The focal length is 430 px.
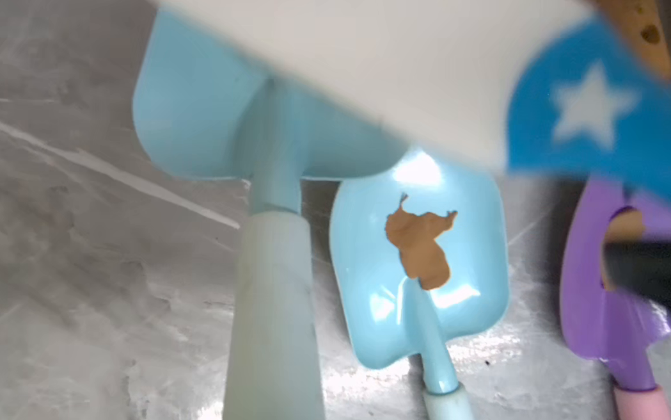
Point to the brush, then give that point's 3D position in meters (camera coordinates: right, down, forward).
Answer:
[338,6], at (0.000, -0.038, 0.089)

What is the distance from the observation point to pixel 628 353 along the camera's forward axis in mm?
205

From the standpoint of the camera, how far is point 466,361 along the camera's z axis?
200 mm

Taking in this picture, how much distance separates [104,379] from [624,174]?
18.2 cm

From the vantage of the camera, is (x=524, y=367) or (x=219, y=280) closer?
(x=219, y=280)

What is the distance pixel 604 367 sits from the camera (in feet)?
0.702

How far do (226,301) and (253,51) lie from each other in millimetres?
111

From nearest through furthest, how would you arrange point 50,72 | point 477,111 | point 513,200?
point 477,111 < point 50,72 < point 513,200

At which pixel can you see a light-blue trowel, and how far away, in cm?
(191, 120), 10.7 cm

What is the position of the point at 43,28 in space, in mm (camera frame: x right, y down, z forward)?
(-114, -66, 155)

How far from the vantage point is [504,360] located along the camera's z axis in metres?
0.204

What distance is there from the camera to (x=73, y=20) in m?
0.158

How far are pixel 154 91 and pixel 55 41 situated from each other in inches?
3.46

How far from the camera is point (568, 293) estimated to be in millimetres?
195

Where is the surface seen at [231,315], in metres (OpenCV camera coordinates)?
(-0.045, 0.042, 0.175)

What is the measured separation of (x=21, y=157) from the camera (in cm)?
15.5

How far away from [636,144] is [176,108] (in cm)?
9.5

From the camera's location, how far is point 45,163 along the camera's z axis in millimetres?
157

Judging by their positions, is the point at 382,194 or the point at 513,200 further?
the point at 513,200
